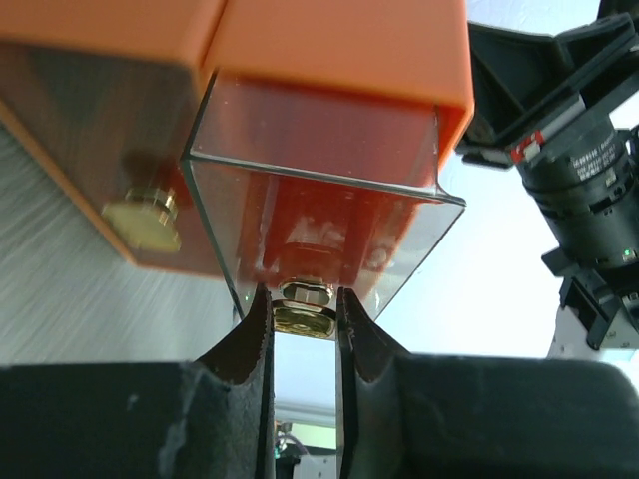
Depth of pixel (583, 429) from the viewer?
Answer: 1.2 in.
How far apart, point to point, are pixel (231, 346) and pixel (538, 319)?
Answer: 30.7 in.
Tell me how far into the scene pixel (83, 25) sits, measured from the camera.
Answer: 4.0 in.
